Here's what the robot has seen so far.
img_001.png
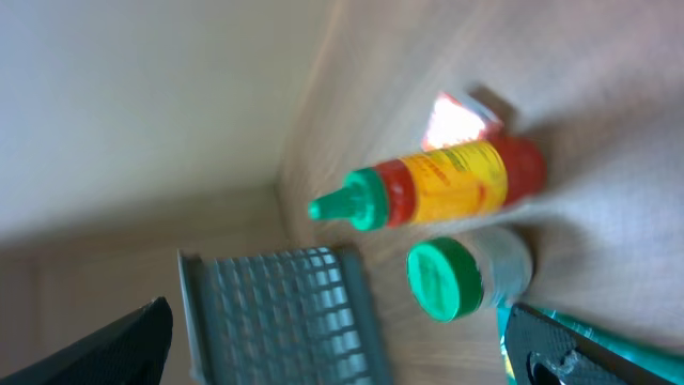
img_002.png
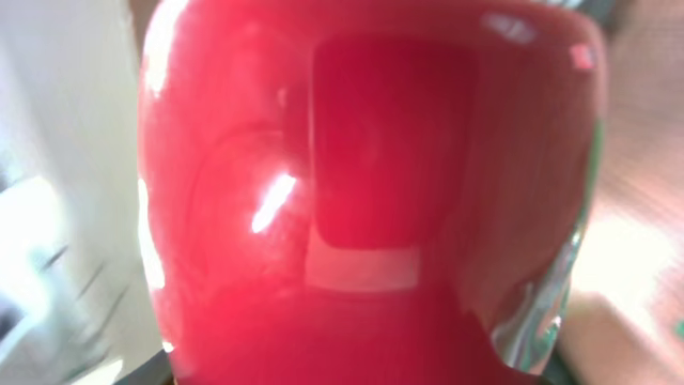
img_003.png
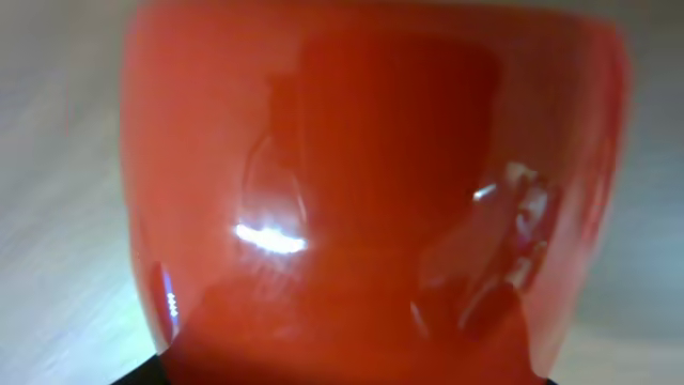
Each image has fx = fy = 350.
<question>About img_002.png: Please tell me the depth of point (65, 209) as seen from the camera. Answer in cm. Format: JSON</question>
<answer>{"result_cm": 215.4}</answer>
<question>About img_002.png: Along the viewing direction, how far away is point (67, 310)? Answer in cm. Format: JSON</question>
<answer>{"result_cm": 221.1}</answer>
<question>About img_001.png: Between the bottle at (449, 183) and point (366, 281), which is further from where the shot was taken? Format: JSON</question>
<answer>{"result": "point (366, 281)"}</answer>
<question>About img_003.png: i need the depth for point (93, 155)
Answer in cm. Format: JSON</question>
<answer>{"result_cm": 13.0}</answer>
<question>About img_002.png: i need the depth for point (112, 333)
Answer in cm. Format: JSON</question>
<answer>{"result_cm": 261.5}</answer>
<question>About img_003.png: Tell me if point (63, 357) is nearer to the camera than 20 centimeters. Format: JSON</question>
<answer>{"result": true}</answer>
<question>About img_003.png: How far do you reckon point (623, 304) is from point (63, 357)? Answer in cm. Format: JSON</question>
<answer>{"result_cm": 20.7}</answer>
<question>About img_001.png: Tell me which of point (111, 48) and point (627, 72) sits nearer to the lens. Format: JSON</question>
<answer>{"result": "point (627, 72)"}</answer>
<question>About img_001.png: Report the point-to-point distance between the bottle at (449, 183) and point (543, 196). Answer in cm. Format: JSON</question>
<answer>{"result_cm": 9.7}</answer>
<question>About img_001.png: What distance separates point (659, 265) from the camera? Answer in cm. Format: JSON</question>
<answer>{"result_cm": 20.7}</answer>
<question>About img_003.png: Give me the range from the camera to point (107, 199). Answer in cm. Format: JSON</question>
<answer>{"result_cm": 13.1}</answer>
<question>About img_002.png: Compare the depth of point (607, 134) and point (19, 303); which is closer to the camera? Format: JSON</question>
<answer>{"result": "point (607, 134)"}</answer>
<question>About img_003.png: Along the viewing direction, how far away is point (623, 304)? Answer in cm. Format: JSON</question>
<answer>{"result_cm": 10.3}</answer>
